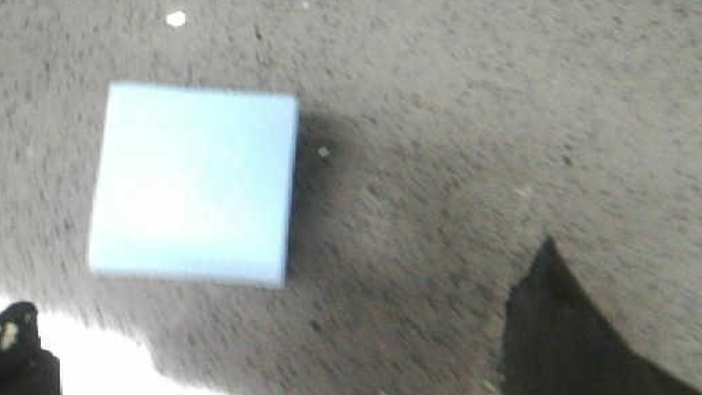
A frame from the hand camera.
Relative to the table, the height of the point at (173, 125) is 6.3 cm.
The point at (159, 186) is 6.2 cm above the table.
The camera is 26.1 cm above the table.
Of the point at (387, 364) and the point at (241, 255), the point at (241, 255) is higher.
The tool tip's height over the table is 14.0 cm.
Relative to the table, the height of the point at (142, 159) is 6.2 cm.
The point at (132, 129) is 6.2 cm above the table.
